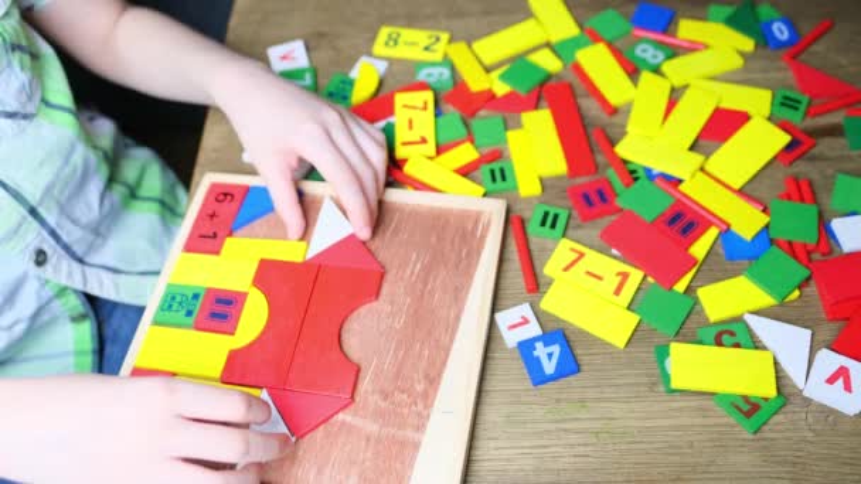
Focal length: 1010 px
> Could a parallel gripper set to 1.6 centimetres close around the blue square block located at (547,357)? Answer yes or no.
No.
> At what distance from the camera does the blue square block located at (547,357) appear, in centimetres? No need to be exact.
55 centimetres.
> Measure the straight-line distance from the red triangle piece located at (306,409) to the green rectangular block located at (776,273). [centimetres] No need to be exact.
27 centimetres.
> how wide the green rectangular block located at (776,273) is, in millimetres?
28 millimetres.
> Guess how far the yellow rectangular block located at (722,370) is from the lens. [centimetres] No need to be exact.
54 centimetres.
